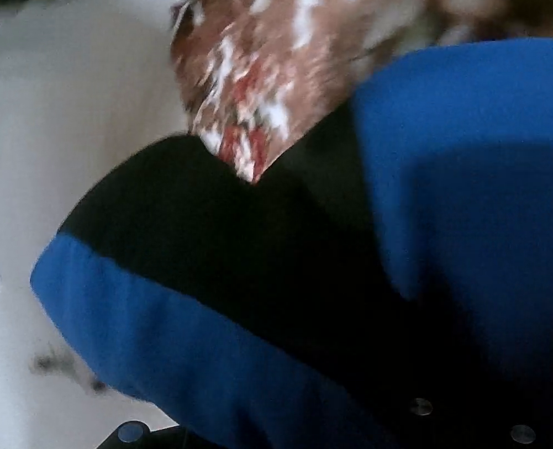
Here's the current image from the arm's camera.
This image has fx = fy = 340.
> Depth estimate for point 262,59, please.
46.7 centimeters
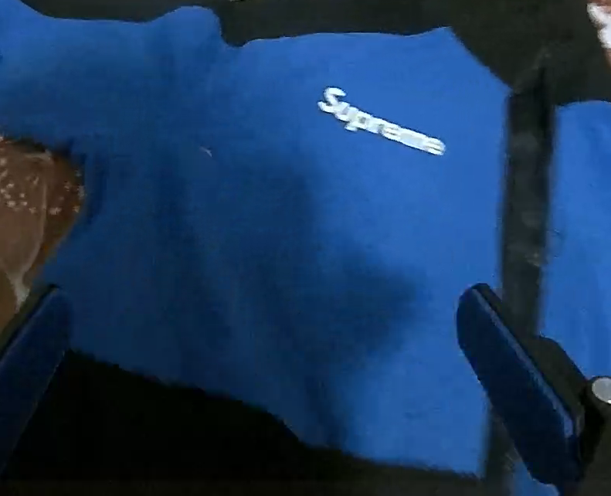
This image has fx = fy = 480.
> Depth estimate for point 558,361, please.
8.5 centimeters
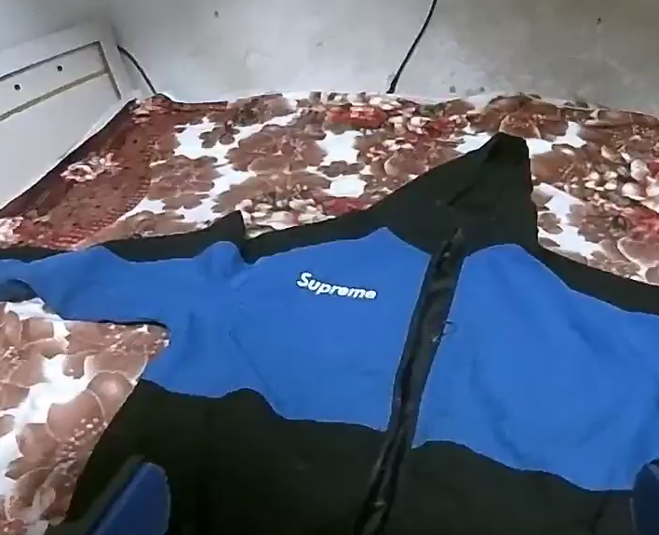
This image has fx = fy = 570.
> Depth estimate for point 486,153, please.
92.1 centimeters
